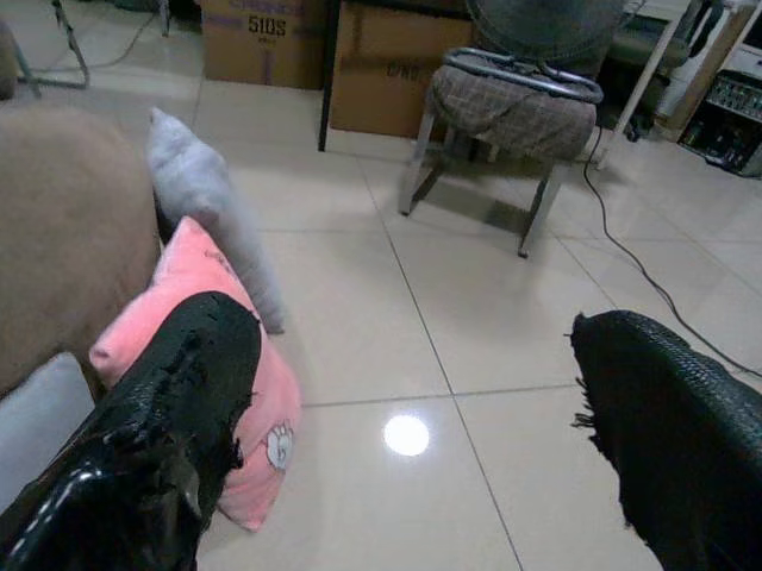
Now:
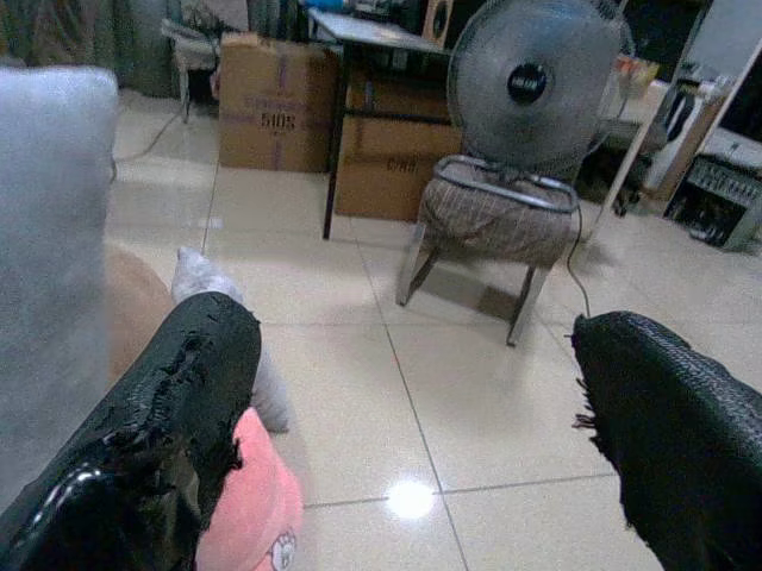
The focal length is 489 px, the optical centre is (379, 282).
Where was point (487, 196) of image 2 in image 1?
[502, 83]
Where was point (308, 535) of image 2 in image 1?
[308, 434]
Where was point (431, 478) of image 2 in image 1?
[441, 381]
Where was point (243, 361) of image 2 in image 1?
on the gripper
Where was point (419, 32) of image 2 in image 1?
out of view
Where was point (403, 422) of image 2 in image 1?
[408, 327]
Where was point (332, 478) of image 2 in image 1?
[333, 379]
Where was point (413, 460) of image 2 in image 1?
[421, 364]
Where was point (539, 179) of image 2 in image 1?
[558, 72]
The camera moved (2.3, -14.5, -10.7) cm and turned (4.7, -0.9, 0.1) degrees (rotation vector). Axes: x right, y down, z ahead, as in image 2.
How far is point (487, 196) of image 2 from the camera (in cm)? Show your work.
Same point in image 1: (502, 83)
Lens distortion: small
With the camera's turn undone = (502, 83) rotated by (-4.7, 0.9, -0.1) degrees = (506, 127)
Shift in y = 127 − 196 = -69 px
Pixels from centre = 127 − 282 = -155 px
Depth = (focal length × move down − pixels from centre × move ahead) / shift = (489 × (-14.5) − (-155) × (-10.7)) / (-69) = (-7090.5 − 1658.5) / (-69) = -8749 / (-69) = 126.8 cm
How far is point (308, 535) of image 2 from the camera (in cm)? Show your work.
Same point in image 1: (308, 434)
Lens distortion: small
With the camera's turn undone = (308, 434) rotated by (-4.7, 0.9, -0.1) degrees = (314, 479)
Shift in y = 479 − 535 = -56 px
Pixels from centre = 479 − 282 = 197 px
Depth = (focal length × move down − pixels from centre × move ahead) / shift = (489 × (-14.5) − 197 × (-10.7)) / (-56) = (-7090.5 − (-2107.9)) / (-56) = -4982.6 / (-56) = 89.0 cm
